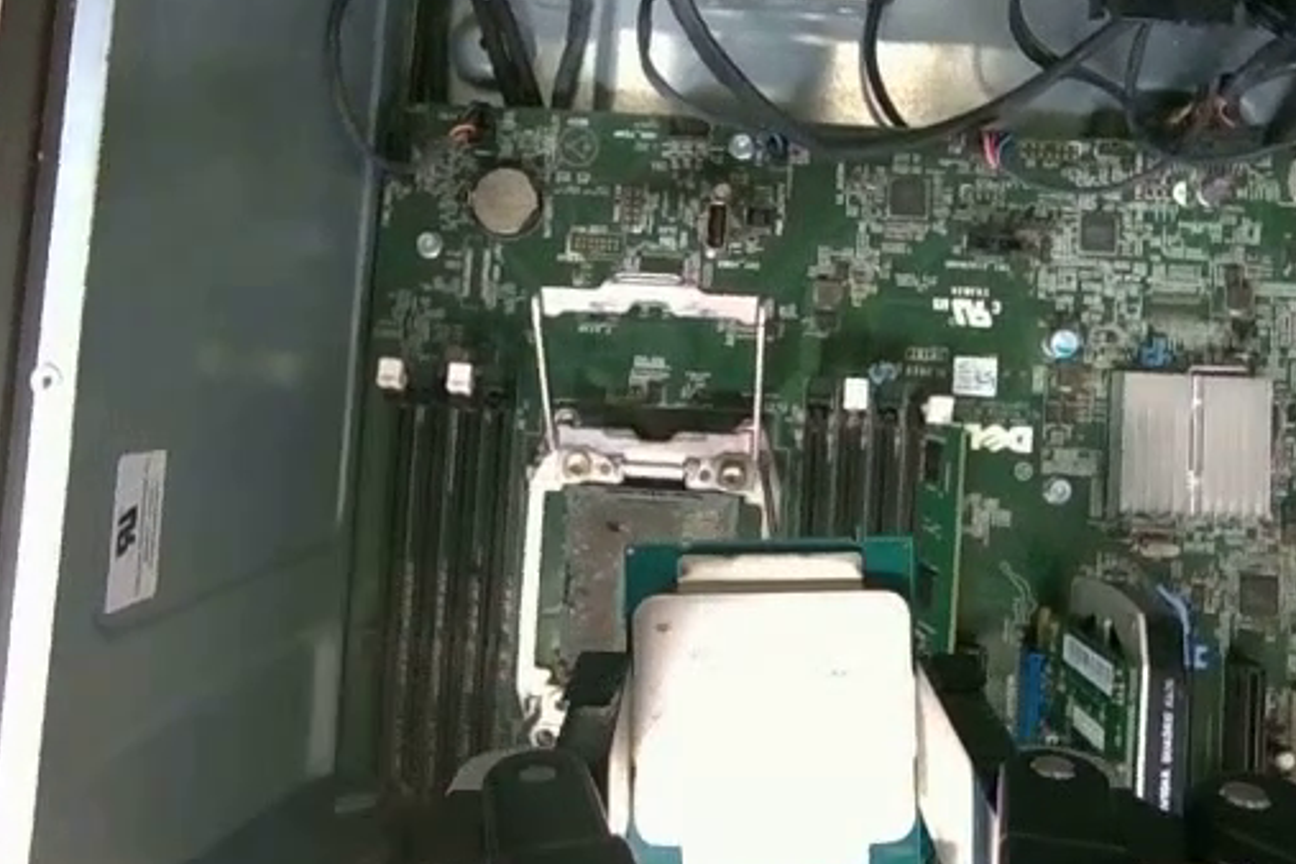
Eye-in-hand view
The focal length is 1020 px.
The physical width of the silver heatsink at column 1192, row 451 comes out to five centimetres.
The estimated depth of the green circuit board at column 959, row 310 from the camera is thirty-one centimetres.
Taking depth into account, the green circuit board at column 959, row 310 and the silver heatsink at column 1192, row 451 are eight centimetres apart.
